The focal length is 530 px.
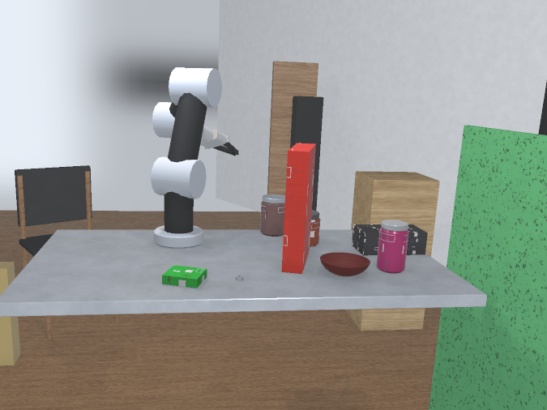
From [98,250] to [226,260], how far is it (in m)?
0.347

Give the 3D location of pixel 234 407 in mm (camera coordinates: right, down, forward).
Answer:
(-166, 864, 2257)

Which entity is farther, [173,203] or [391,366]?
[391,366]

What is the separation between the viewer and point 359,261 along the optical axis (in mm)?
1351

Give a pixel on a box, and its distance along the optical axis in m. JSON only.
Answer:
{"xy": [184, 276], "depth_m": 1.177}

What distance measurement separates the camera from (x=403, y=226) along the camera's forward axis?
1311 millimetres

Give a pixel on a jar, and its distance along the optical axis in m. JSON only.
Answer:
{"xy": [392, 246], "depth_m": 1.317}

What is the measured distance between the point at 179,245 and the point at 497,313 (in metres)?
0.930

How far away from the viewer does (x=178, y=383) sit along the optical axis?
7.916 ft

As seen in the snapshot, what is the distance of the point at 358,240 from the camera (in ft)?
4.948

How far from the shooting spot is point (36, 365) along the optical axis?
2497mm

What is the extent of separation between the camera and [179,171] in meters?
1.426

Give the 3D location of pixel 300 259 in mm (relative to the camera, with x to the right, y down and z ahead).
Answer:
(65, 133, 1292)

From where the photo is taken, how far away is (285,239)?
4.222 feet

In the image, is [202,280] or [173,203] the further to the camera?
[173,203]

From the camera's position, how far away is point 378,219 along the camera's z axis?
292.5 centimetres

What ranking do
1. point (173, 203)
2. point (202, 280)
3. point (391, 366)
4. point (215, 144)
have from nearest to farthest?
1. point (202, 280)
2. point (173, 203)
3. point (215, 144)
4. point (391, 366)

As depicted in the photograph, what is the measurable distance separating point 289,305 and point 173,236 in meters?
0.451

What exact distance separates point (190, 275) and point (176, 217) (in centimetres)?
31.8
